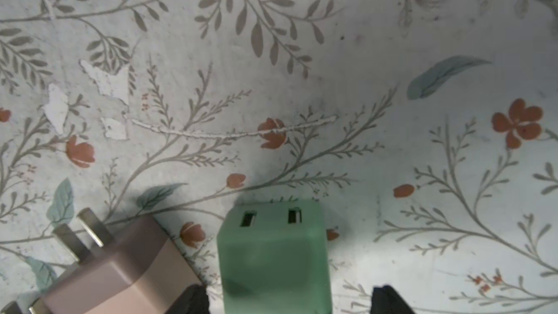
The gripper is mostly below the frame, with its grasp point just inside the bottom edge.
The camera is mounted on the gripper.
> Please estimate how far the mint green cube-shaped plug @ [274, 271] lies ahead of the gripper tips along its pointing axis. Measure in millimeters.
7 mm
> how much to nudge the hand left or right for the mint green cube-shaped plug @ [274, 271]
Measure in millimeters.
Left by 8 mm
